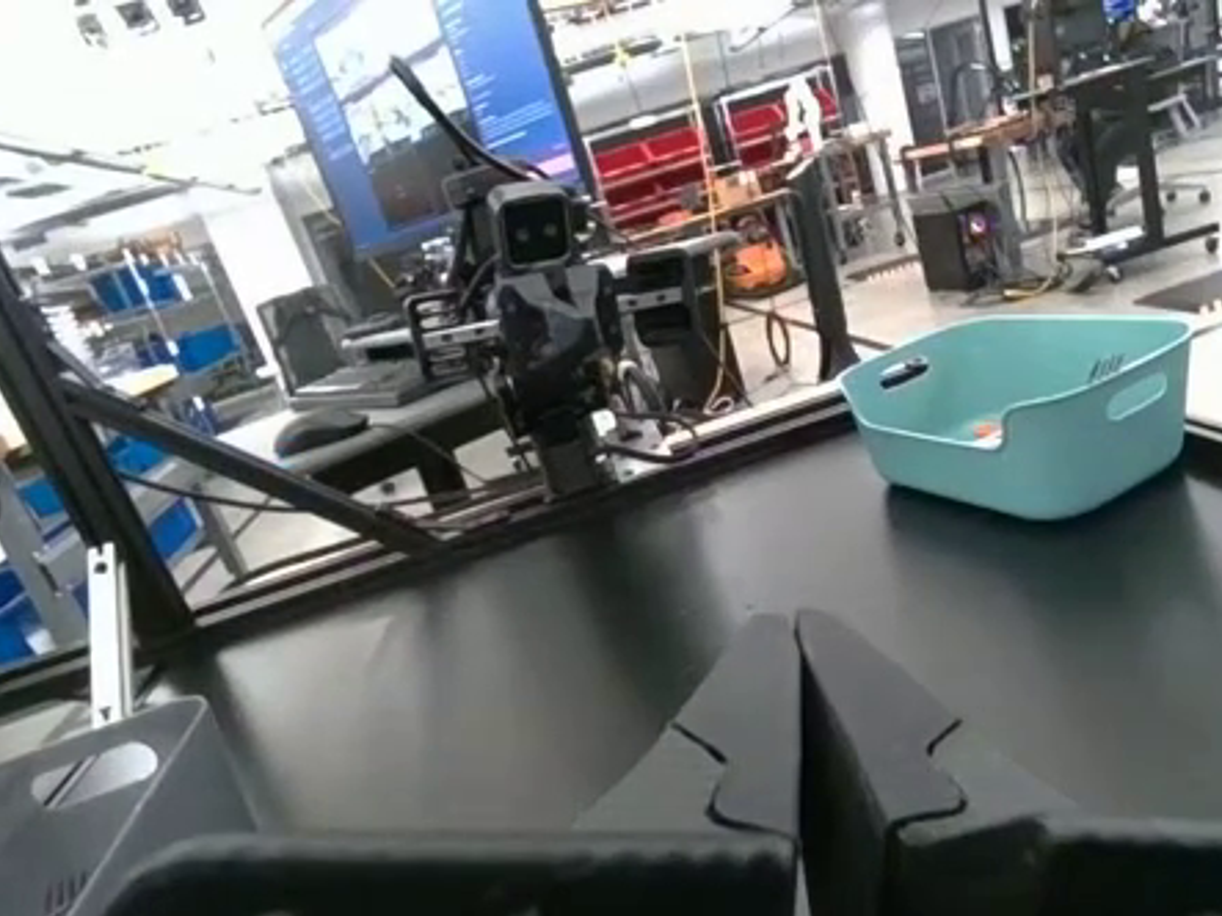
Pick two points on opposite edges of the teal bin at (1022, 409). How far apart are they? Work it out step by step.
Real span ≈ 20.8 cm
Opposite edges: (856, 419), (1182, 419)
Apparent span = 1182 - 856 = 326 px
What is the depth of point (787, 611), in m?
0.51
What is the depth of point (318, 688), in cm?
59.0
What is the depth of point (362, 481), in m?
1.14
